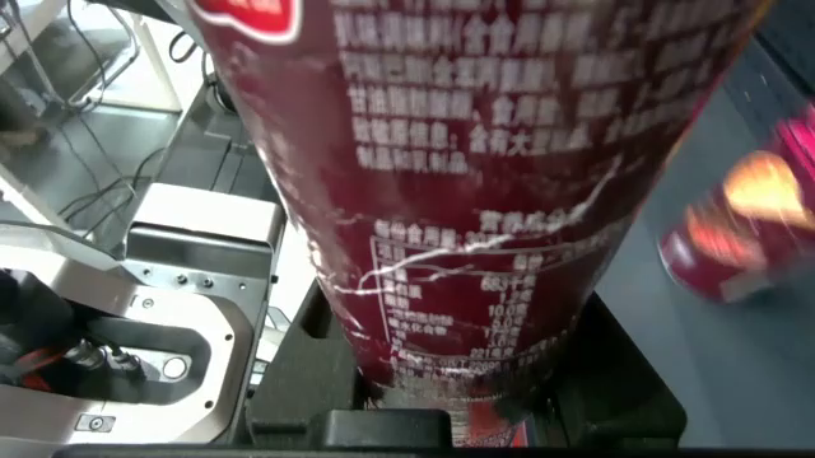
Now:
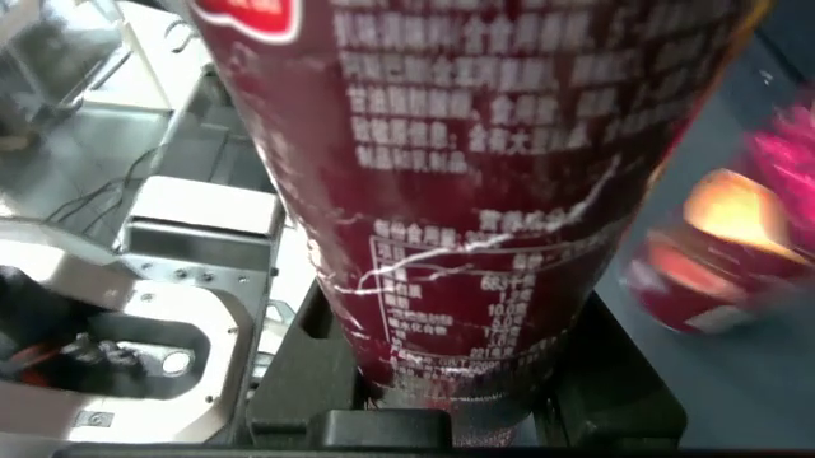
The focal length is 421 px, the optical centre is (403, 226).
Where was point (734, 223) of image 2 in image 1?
[767, 199]
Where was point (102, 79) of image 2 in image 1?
[110, 78]
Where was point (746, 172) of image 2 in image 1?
[781, 153]
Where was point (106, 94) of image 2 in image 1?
[114, 94]
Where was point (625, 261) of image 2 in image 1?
[660, 240]
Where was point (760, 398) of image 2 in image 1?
[782, 357]
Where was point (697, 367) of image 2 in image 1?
[726, 330]
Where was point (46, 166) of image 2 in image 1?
[55, 161]
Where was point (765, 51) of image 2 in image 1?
[774, 60]
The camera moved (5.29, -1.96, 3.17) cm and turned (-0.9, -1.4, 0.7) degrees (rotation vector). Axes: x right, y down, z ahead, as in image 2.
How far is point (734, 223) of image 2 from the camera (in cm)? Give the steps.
Match in image 1: (767, 199)
Lens distortion: small
With the camera's turn undone = (767, 199) rotated by (0.9, 1.4, -0.7) degrees = (785, 187)
Parallax in x = 785 - 734 = 51 px
Pixels from centre = 785 - 403 = 382 px
Depth = (focal length * move right - pixels from centre * move ahead) / parallax = (421 * 5.29 - 382 * 3.17) / 51 = (2227.09 - 1210.94) / 51 = 1016.15 / 51 = 19.9 cm
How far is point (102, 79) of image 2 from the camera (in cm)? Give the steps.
Match in image 1: (110, 78)
Lens distortion: small
With the camera's turn undone = (110, 78) rotated by (0.9, 1.4, -0.7) degrees = (122, 77)
Parallax in x = 122 - 102 = 20 px
Pixels from centre = 122 - 403 = -281 px
Depth = (focal length * move right - pixels from centre * move ahead) / parallax = (421 * 5.29 - (-281) * 3.17) / 20 = (2227.09 - (-890.77)) / 20 = 3117.86 / 20 = 155.9 cm
